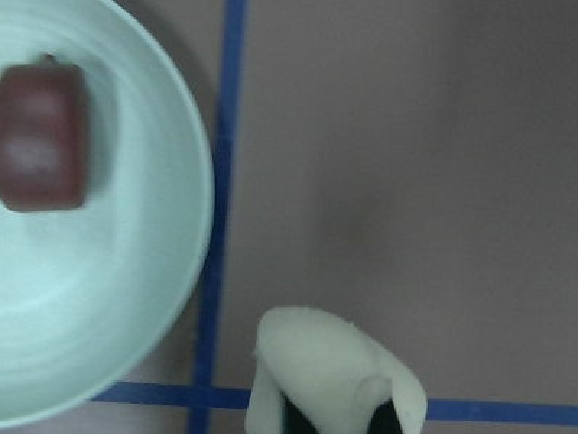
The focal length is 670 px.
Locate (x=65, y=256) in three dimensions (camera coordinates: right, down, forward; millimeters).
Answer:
(-101, 18, 303)

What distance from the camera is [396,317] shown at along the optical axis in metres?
0.317

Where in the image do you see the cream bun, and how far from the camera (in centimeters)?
(321,381), 15.7 centimeters

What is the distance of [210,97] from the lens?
0.301 metres

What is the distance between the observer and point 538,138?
12.27 inches

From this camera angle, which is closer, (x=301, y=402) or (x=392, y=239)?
(x=301, y=402)

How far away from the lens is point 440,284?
0.316 metres

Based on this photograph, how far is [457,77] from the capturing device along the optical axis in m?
0.307

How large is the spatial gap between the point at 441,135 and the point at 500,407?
0.133m

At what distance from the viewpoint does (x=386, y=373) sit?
0.167 m

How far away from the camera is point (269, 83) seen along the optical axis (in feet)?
0.992

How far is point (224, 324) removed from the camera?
31.2 cm

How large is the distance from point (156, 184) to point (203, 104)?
0.137ft

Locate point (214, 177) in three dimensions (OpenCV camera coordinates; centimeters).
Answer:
(-3.4, -1.8, 30.5)

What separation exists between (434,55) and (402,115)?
0.031m

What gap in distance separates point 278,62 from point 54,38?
99 mm
